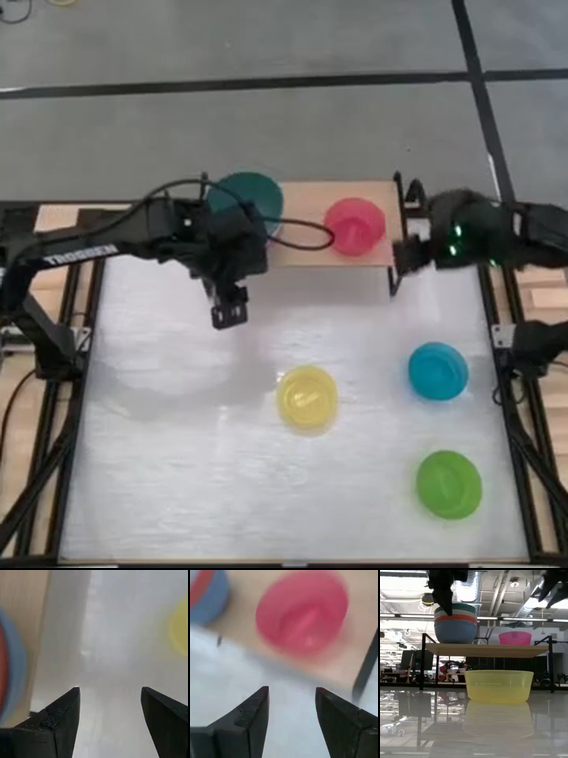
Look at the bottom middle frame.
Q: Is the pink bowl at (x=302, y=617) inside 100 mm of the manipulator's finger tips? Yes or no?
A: no
